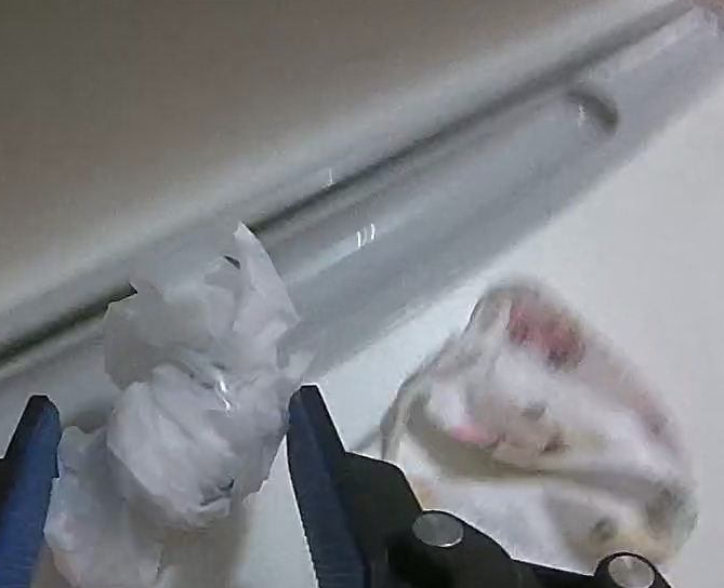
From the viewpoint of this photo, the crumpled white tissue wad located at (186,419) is 4.1 in away.
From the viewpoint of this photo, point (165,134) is 7.4 in away.
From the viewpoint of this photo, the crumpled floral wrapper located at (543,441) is 6.6 in away.
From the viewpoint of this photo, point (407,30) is 9.6 in away.
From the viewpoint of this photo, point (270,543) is 5.4 in away.
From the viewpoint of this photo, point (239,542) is 5.4 in away.
